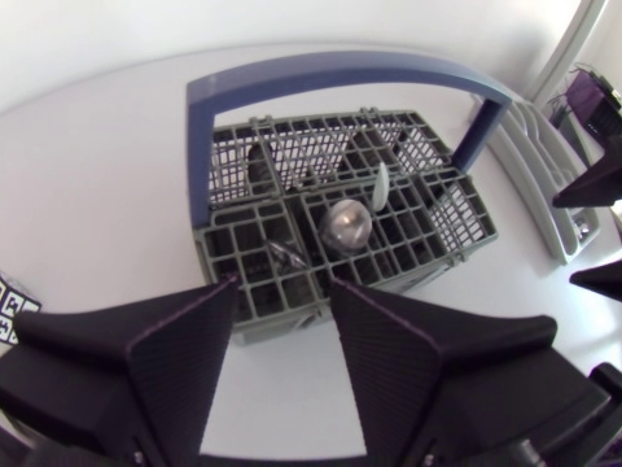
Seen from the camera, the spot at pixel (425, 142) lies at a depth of 25 cm.
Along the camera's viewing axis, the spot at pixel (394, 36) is 59 cm out.
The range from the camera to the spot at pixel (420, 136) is 26 cm.
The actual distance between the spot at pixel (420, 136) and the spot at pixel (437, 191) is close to 7 cm.
